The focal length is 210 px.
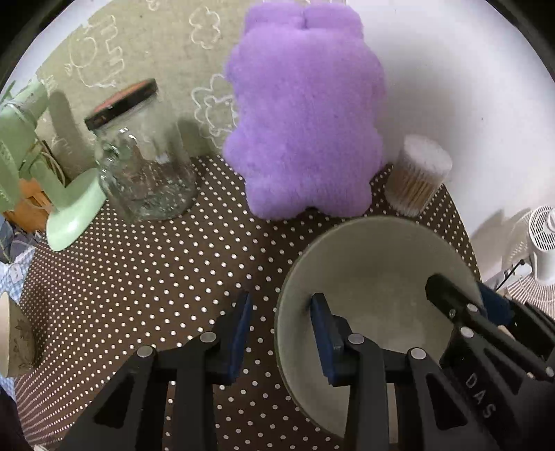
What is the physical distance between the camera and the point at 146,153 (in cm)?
13.3

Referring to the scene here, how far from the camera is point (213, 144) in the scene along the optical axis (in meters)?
0.26

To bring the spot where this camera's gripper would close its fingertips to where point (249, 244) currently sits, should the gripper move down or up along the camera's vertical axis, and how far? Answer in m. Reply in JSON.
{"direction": "up", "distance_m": 0.032}

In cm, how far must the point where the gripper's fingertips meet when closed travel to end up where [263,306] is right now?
3.3

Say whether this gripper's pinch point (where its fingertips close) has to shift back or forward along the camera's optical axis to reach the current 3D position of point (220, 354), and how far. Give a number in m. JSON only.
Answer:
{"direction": "back", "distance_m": 0.064}

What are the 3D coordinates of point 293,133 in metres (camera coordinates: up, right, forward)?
(0.074, 0.010, 0.132)

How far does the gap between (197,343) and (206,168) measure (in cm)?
23.2

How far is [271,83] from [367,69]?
0.238ft

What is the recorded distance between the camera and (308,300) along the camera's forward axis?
0.11 meters

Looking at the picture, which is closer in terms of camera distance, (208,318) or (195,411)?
(195,411)

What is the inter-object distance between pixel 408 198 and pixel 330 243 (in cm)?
13.1

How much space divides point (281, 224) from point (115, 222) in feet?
0.69

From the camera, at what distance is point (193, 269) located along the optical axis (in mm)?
175

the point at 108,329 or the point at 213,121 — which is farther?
the point at 213,121

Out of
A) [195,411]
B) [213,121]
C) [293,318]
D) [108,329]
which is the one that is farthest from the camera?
[213,121]

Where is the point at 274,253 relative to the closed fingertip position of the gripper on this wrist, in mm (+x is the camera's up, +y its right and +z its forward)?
(25, -4, 51)

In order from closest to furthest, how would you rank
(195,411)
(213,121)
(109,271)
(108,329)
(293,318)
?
(195,411) → (293,318) → (108,329) → (109,271) → (213,121)

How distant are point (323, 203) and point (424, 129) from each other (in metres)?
0.20

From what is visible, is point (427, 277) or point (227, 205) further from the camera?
point (227, 205)

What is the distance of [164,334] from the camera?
143 mm

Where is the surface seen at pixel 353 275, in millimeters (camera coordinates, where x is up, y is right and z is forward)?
(-23, 48, 132)

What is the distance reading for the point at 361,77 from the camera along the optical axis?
11.1cm

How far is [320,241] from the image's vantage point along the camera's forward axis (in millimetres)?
110

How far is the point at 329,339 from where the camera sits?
0.08 metres

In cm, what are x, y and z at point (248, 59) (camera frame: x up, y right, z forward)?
(13.5, -2.3, 11.4)

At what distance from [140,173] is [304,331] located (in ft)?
0.54

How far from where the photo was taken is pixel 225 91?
0.19 metres
